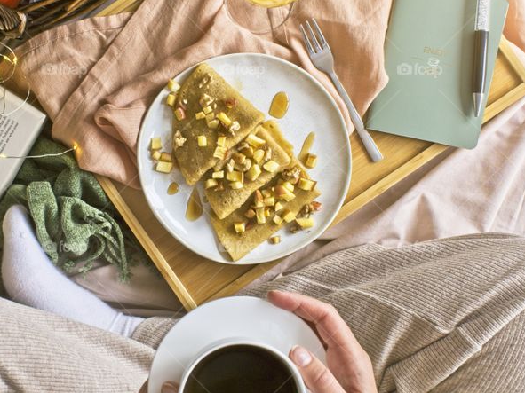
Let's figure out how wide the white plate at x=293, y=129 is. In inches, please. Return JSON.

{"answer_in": 8.2}

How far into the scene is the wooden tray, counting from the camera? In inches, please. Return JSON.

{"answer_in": 42.4}

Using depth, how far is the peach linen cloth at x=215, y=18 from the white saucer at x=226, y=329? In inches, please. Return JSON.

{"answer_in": 15.1}

